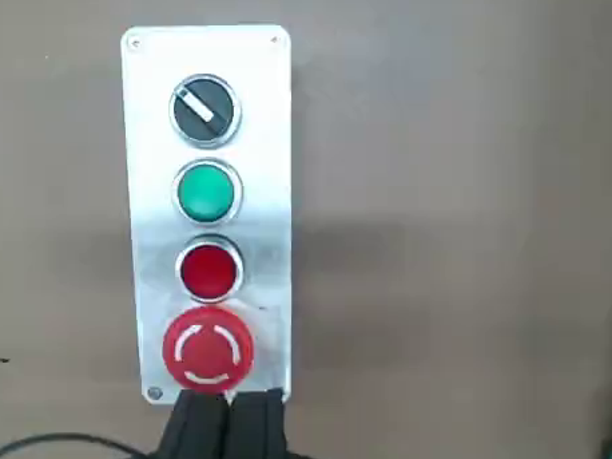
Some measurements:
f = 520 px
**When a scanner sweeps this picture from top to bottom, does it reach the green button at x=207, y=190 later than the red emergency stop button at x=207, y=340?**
no

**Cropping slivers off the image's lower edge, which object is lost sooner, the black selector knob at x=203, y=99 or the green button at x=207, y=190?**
the green button

